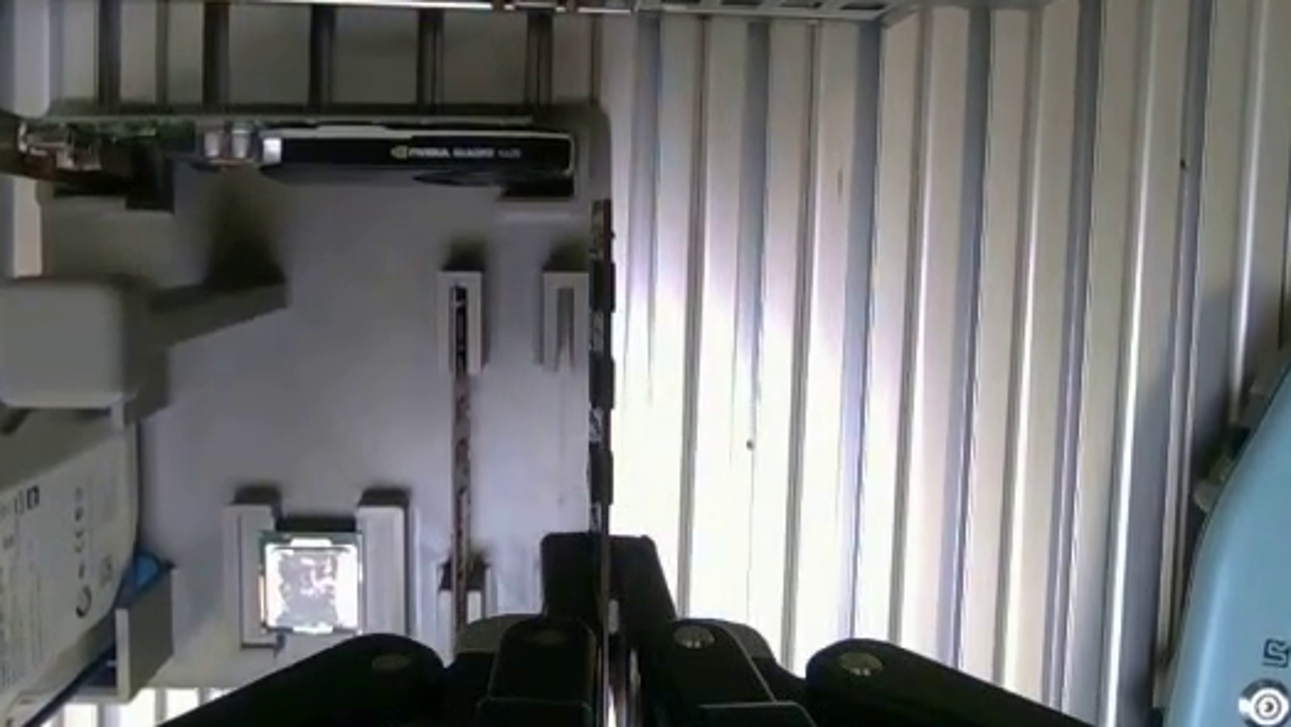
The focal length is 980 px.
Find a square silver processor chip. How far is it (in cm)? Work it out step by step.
Location: (309, 568)
Edges: (311, 536), (311, 634)
Span in the image = 634 - 536 = 98 px
Physical span ~ 3.6 cm
Distance from the camera = focal length * physical span / span in the image = 980 * 3.6 / 98 = 36.0 cm
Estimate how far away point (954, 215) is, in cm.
35.3
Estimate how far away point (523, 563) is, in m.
0.356
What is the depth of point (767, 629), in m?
0.364
